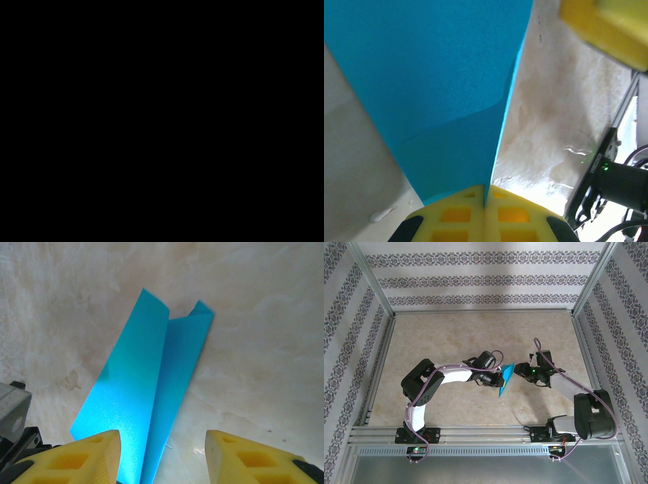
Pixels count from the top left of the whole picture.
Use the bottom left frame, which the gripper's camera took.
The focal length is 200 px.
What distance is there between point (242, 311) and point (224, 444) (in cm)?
7.7

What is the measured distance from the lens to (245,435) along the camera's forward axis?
122 millimetres

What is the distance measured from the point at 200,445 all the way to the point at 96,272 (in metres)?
0.19

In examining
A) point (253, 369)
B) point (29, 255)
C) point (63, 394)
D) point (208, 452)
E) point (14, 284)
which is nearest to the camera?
point (208, 452)

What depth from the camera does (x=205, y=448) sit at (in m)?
0.10

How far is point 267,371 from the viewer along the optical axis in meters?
0.11

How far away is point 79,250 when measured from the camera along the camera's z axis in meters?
0.22

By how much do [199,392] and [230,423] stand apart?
28 millimetres

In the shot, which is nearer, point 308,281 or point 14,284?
point 308,281

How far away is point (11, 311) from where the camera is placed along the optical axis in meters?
0.42

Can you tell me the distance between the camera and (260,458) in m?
0.07

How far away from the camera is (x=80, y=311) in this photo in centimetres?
23.4

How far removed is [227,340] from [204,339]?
1.6 centimetres

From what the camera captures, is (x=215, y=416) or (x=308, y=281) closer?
(x=308, y=281)

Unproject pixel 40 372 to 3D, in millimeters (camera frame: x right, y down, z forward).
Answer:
(-212, 13, 344)

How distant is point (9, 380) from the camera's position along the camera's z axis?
1.613ft

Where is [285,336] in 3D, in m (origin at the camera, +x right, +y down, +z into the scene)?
(0.065, -0.015, 0.103)

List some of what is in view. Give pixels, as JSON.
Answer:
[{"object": "folded teal paper", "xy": [136, 389]}]
